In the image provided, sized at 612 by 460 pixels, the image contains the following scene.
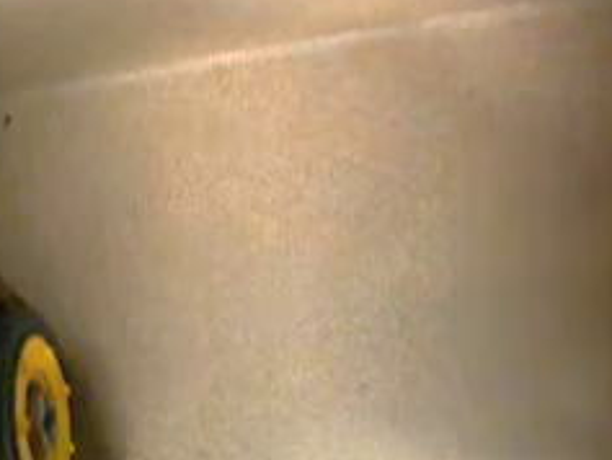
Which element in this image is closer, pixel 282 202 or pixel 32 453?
pixel 32 453

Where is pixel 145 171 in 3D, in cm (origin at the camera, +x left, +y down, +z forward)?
(2.4, -0.9, 12.4)

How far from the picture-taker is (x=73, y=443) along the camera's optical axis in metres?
0.12

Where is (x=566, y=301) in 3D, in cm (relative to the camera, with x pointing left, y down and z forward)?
(-3.5, 1.0, 12.7)

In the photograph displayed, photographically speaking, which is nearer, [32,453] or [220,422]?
[32,453]

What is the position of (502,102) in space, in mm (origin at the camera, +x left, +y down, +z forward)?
(-26, -18, 127)

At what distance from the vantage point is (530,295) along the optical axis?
0.415 ft

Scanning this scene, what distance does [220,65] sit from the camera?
0.411ft

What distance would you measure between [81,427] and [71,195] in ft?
0.12

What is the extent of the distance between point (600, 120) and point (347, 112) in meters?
0.03

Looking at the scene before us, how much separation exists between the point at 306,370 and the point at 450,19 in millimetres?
54

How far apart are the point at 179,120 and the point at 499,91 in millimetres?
45

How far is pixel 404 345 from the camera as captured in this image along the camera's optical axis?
4.93 inches

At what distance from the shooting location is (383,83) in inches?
4.97

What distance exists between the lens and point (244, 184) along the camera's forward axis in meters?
0.12

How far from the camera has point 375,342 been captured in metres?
0.12

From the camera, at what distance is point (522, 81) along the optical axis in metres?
0.13

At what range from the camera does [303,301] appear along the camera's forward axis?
125 millimetres

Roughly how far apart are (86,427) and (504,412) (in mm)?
60
